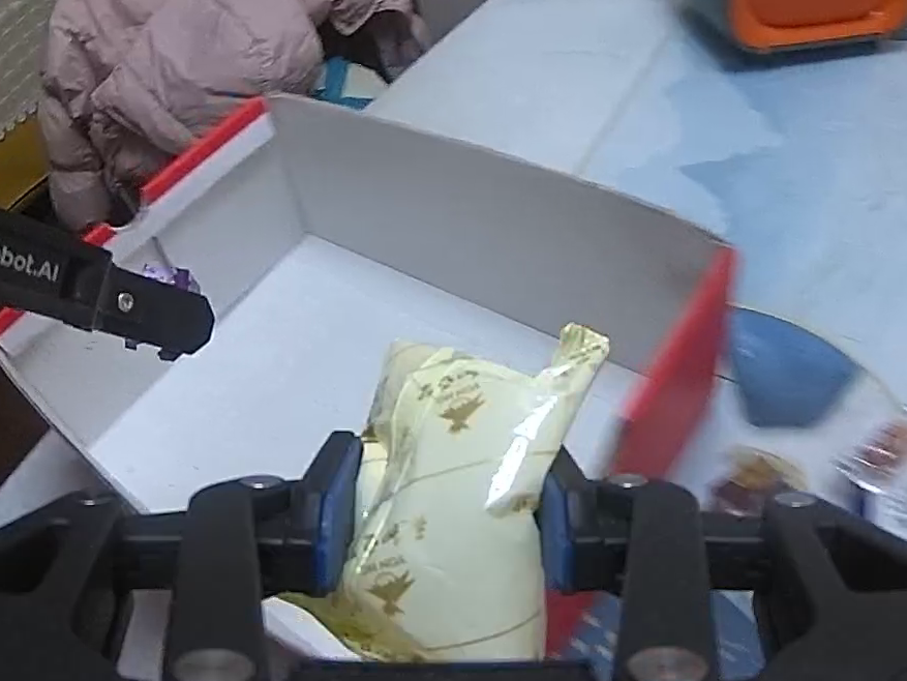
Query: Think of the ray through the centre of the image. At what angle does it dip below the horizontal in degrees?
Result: 50°
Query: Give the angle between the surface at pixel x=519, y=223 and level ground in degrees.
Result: 85°
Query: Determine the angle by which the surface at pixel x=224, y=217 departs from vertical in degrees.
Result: 2°
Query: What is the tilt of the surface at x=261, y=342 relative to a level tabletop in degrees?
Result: 0°
